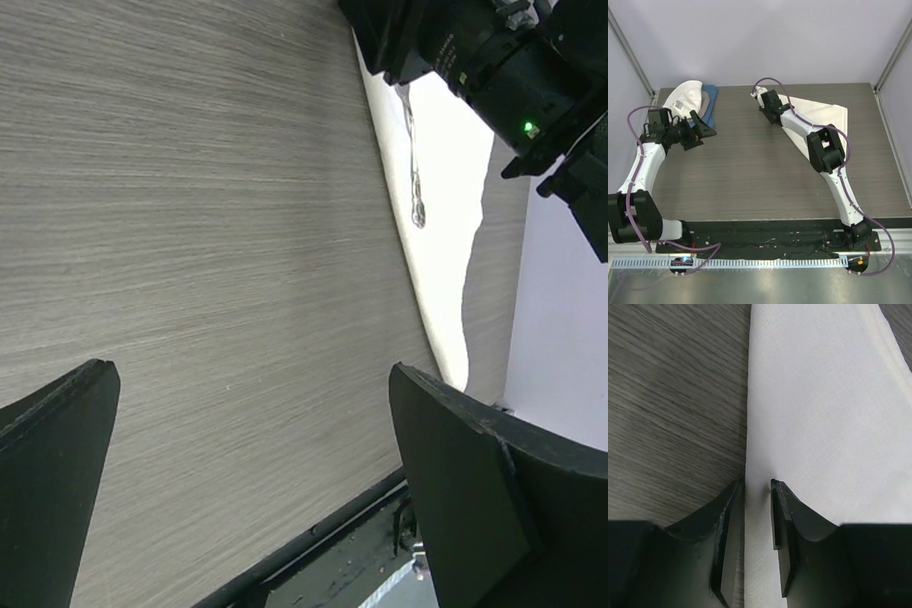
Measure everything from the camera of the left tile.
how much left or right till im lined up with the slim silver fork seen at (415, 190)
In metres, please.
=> right 0.168
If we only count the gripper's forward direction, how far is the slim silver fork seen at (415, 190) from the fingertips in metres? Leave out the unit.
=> 0.348
